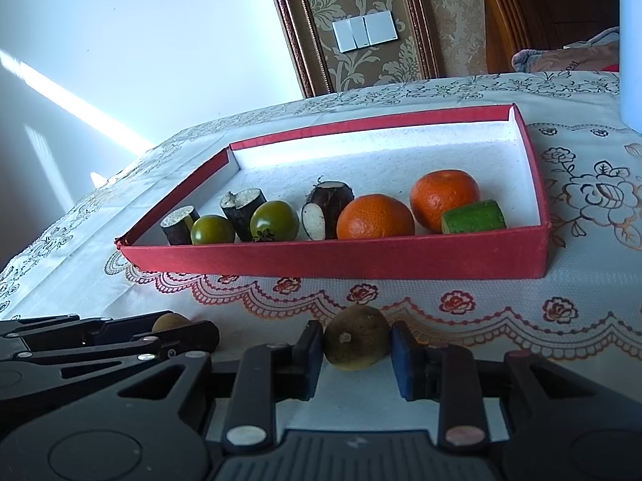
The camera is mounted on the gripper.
[request] Measure the orange at (371, 216) for me, longest side.
[reply] It's about 4.0 centimeters long.
[request] Estimate how far from the lens the orange at (371, 216) is.
[reply] The camera is 19.7 centimeters from the orange at (371, 216).
